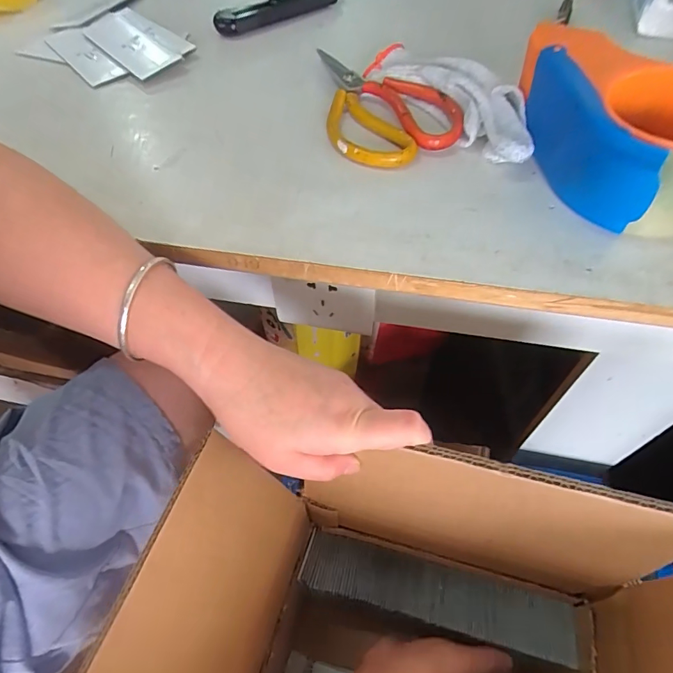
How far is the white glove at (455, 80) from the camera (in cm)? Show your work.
Edge pixels: (380, 50), (533, 151)
Real size ≈ 14.0 cm
Size in pixels = √((533 - 380)² + (151 - 50)²) = 183 px
Focal length ≈ 440 px
Distance = focal length · real size / size in pixels = 440 · 14.0 / 183 = 33.7 cm
